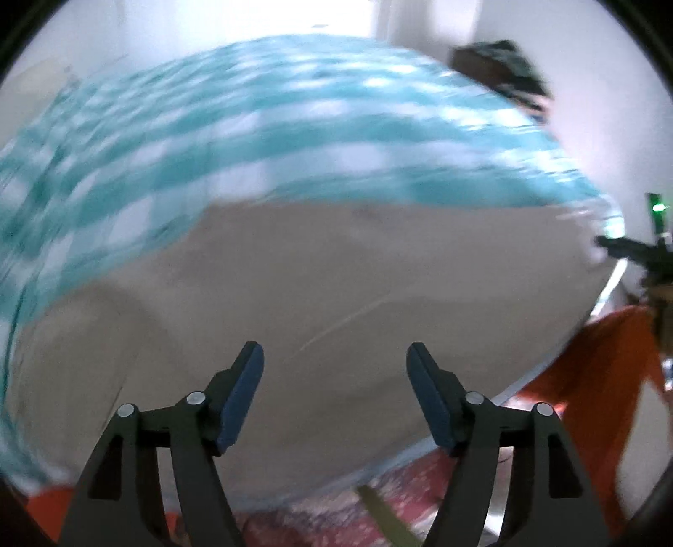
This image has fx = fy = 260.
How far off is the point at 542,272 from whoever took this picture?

The distance between the lens and the point at 542,272 is 242 millimeters.

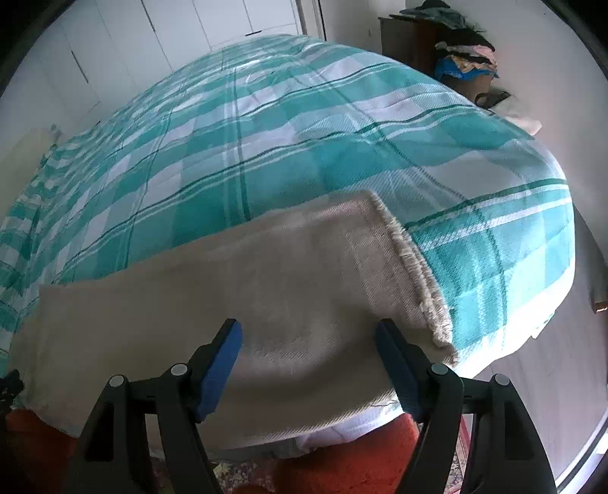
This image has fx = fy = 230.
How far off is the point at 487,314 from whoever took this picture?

The distance between the lens and the point at 487,314 is 117 millimeters.

